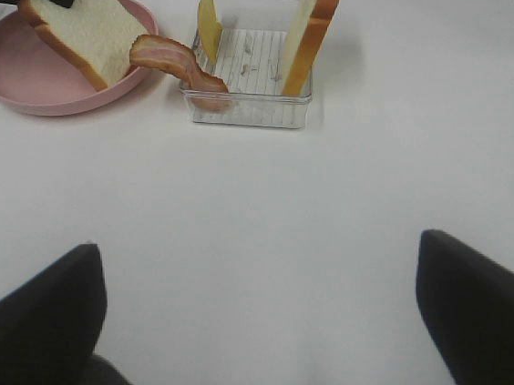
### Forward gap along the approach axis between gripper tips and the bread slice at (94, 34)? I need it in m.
0.405m from the fingertips.

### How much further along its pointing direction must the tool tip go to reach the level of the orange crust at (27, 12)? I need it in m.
0.357m forward.

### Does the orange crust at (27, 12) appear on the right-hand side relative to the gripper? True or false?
False

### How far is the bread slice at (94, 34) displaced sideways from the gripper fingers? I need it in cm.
Close to 16.2cm to the left.

